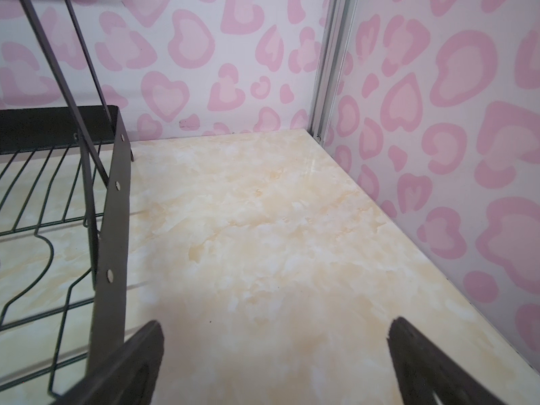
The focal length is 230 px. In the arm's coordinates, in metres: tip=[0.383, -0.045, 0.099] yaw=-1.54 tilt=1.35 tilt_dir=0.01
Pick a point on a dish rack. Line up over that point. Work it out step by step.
Dish rack: at (16, 149)
Going straight down, the gripper lands at: (263, 395)
Offset right in the image ≈ -0.318 m
Offset up in the image ≈ 0.225 m
Image right, in the arm's axes = (cos(yaw), sin(yaw)) = (cos(-1.54), sin(-1.54)) = (0.031, -1.000)
Image up, in the arm's axes = (-sin(yaw), cos(yaw)) = (1.000, 0.031)
Move = offset right * image right + offset up * image up = -0.318 * (0.031, -1.000) + 0.225 * (1.000, 0.031) = (0.215, 0.325) m
New position = tip + move = (0.383, -0.045) + (0.215, 0.325) = (0.598, 0.280) m
Distance to move = sqrt(0.215^2 + 0.325^2) = 0.390 m
Lined up before moving (within 0.02 m)? 0.390 >= 0.02, so no
